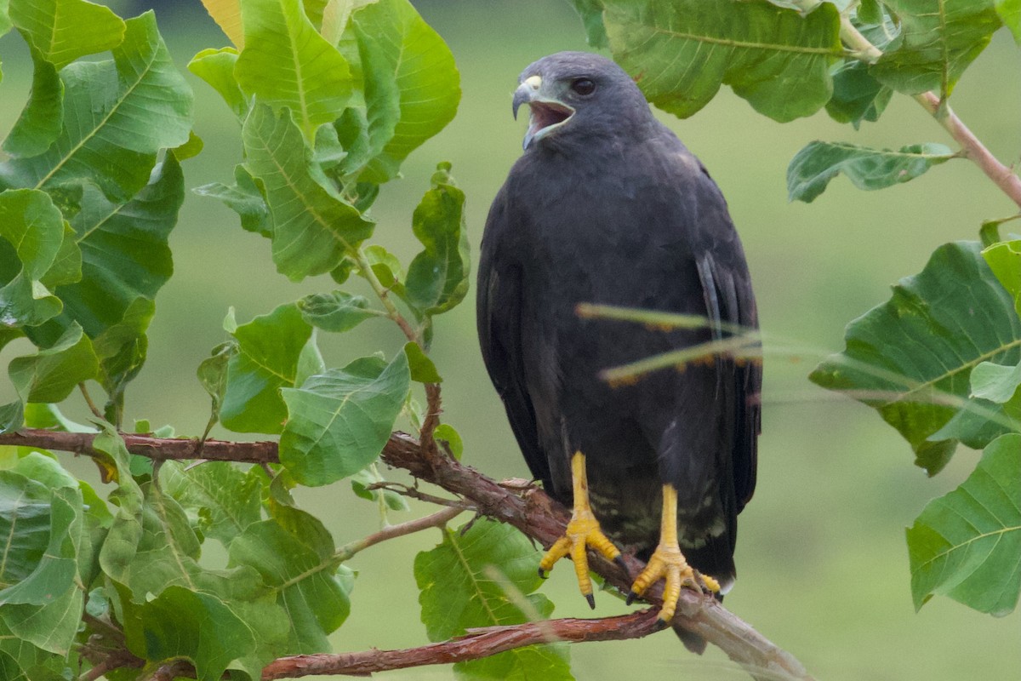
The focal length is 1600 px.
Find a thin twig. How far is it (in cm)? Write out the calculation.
Pixel: (398, 531)
Endpoints: (336, 553), (463, 508)
Size in pixels = √((463 - 336)² + (553 - 508)²) = 135 px
True size ≈ 8.1 cm
Distance from the camera = focal length · true size / size in pixels = 1600 · 8.1 / 135 = 96.0 cm
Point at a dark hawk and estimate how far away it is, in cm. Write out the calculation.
Pixel: (621, 256)
Endpoints: (567, 52), (670, 615)
Size in pixels = √((670 - 567)² + (615 - 52)²) = 572 px
True size ≈ 40.0 cm
Distance from the camera = focal length · true size / size in pixels = 1600 · 40.0 / 572 = 111.9 cm
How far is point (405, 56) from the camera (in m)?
0.96
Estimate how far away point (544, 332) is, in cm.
112.0
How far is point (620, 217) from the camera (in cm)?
108.6
